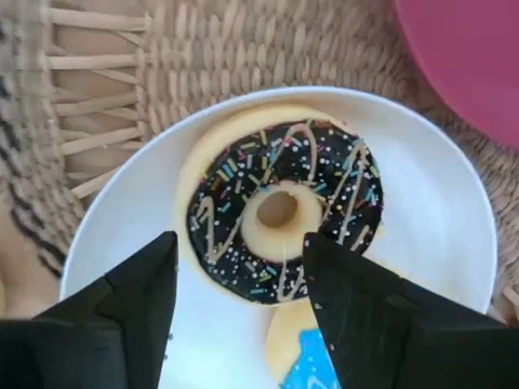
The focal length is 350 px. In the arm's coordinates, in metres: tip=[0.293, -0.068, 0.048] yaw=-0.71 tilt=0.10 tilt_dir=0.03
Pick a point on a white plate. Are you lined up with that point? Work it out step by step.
White plate: at (435, 244)
Going straight down, the gripper lands at: (238, 229)
Offset right in the image ≈ 0.093 m
Offset up in the image ≈ -0.018 m
Image right, in the arm's axes = (cos(yaw), sin(yaw)) = (cos(-0.71), sin(-0.71)) = (0.758, -0.652)
Image up, in the arm's axes = (-sin(yaw), cos(yaw)) = (0.652, 0.758)
Move = offset right × image right + offset up × image up = 0.093 × (0.758, -0.652) + (-0.018) × (0.652, 0.758) = (0.059, -0.074) m
Target = tip + move = (0.293, -0.068) + (0.059, -0.074) = (0.352, -0.142) m
Distance to move = √(0.059² + (-0.074)²) = 0.095 m
Lined up (within 0.02 m)? 0.095 ≥ 0.02, so no
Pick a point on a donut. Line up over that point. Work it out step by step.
Donut: at (281, 182)
Going straight down, the gripper lands at: (238, 229)
Offset right in the image ≈ 0.015 m
Offset up in the image ≈ 0.017 m
Image right, in the arm's axes = (cos(yaw), sin(yaw)) = (cos(-0.71), sin(-0.71)) = (0.758, -0.652)
Image up, in the arm's axes = (-sin(yaw), cos(yaw)) = (0.652, 0.758)
Move = offset right × image right + offset up × image up = 0.015 × (0.758, -0.652) + 0.017 × (0.652, 0.758) = (0.022, 0.003) m
Target = tip + move = (0.293, -0.068) + (0.022, 0.003) = (0.315, -0.065) m
Distance to move = √(0.022² + 0.003²) = 0.022 m
Lined up already (within 0.02 m)? 0.022 ≥ 0.02, so no
